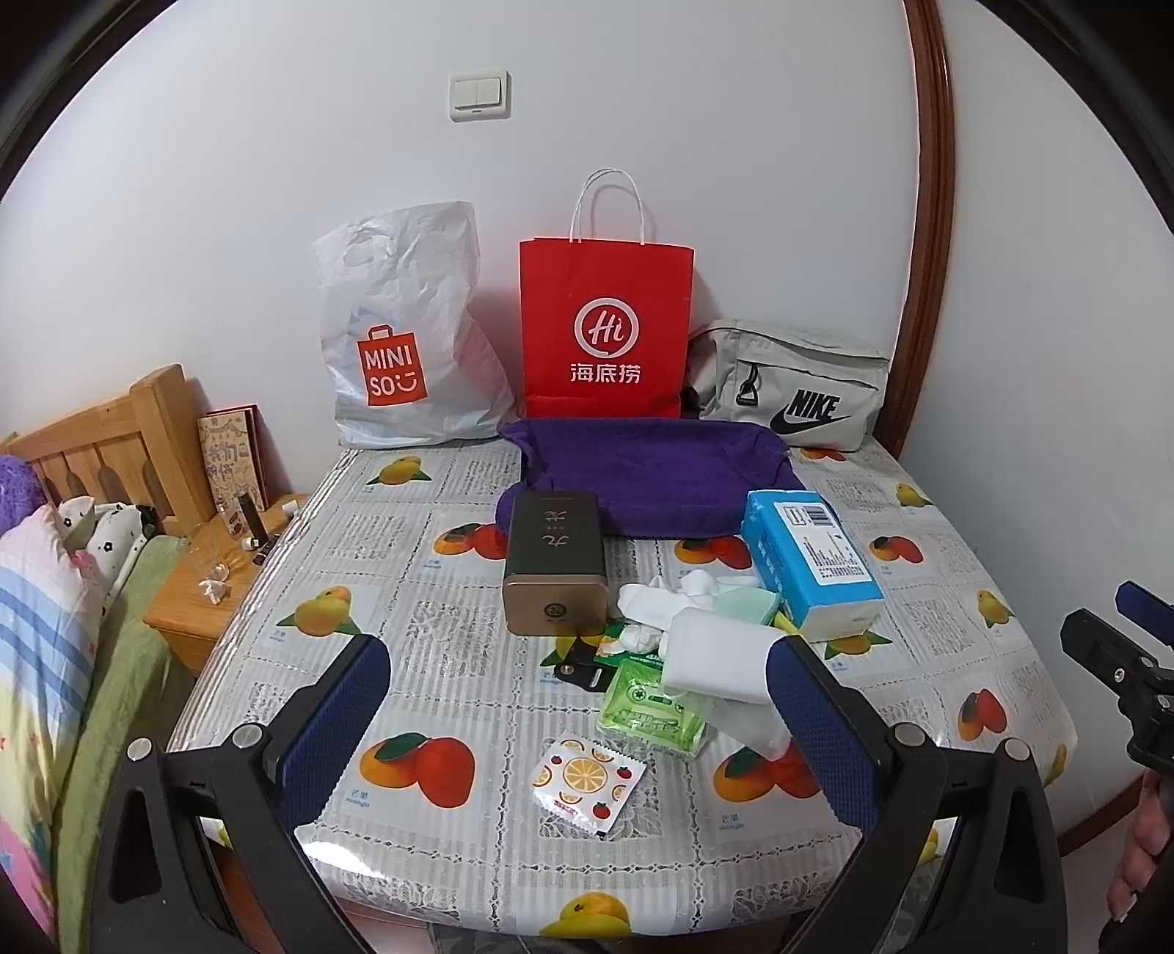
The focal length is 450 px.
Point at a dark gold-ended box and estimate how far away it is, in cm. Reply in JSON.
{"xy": [556, 574], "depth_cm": 33.5}
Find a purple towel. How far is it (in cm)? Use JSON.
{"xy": [666, 478], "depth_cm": 55.3}
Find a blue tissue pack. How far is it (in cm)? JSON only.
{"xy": [805, 558], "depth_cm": 35.9}
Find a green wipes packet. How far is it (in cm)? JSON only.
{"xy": [637, 710], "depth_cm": 28.3}
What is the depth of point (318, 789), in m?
0.065
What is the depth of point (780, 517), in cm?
40.5
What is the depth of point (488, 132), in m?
0.484
